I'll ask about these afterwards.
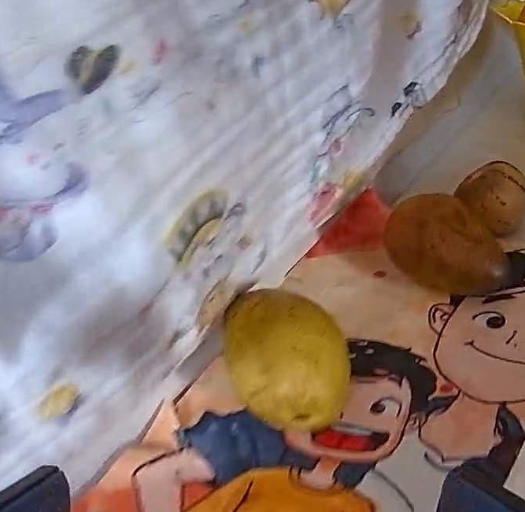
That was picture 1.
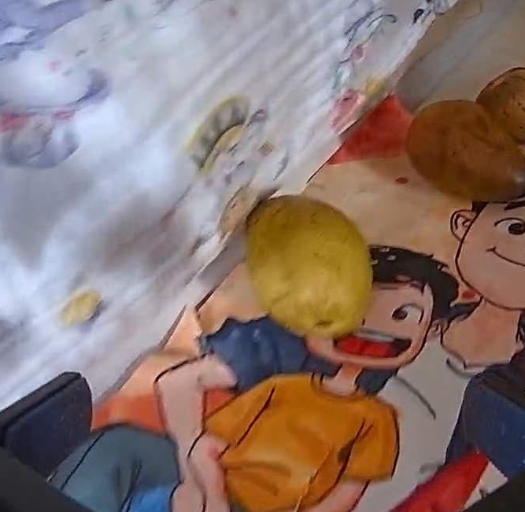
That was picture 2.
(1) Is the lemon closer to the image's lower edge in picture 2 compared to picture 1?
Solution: No.
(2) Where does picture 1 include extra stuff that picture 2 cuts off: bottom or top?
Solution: Top.
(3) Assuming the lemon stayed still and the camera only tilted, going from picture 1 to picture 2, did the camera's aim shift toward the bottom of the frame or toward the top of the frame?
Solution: Toward the bottom of the frame.
